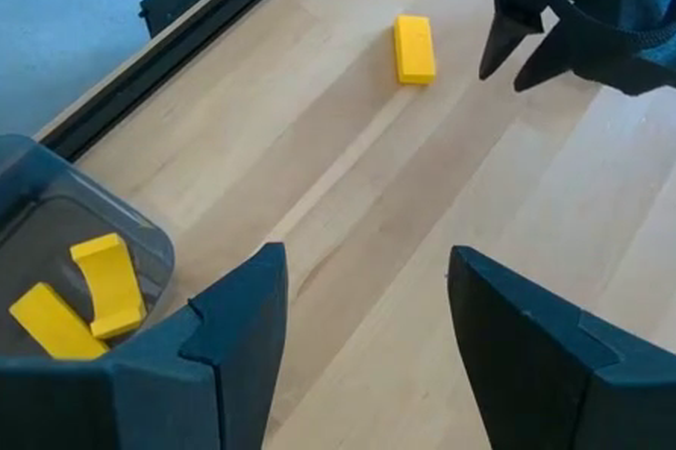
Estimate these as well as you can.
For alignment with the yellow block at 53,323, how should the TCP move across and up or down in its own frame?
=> Left by 18.5 cm / down by 13.6 cm.
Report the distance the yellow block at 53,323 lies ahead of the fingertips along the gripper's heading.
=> 16.5 cm.
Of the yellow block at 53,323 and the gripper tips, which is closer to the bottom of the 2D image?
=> The yellow block at 53,323.
